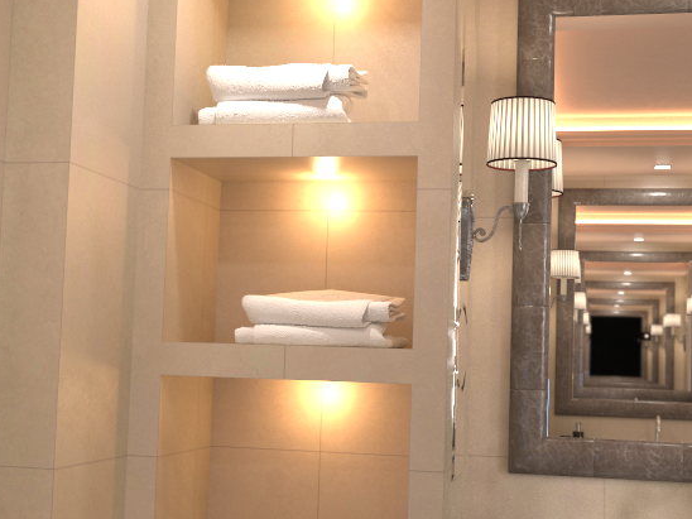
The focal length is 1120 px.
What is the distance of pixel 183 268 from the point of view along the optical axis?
2805mm

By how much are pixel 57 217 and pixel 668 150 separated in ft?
5.14

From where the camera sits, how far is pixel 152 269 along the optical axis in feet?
8.84

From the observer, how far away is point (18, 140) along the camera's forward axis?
7.85ft

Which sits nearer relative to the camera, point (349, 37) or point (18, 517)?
point (18, 517)

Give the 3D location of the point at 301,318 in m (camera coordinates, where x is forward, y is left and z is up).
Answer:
(2.65, 0.11, -0.14)

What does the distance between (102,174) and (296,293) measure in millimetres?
578

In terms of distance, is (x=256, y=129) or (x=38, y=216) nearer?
(x=38, y=216)

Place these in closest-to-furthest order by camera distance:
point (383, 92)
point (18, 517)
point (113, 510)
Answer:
point (18, 517) → point (113, 510) → point (383, 92)

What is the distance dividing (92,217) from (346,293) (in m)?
0.66

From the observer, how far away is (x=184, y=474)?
2.83m

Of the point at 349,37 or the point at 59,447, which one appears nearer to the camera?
the point at 59,447

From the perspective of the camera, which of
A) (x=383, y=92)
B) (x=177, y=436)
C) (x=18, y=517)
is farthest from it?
(x=383, y=92)

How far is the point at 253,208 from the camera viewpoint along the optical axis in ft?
10.0

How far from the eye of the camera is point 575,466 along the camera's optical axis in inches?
113

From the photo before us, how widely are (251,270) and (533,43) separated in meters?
0.97

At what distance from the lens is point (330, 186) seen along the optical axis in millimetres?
3007

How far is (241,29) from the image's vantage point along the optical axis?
10.2 ft

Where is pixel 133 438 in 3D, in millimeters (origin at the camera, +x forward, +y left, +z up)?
(2667, 508, -428)

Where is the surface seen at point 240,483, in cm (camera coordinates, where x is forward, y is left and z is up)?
(298, 28, -60)

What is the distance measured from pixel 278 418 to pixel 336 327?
0.46m

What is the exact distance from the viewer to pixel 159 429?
266 centimetres

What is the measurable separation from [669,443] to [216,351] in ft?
3.87
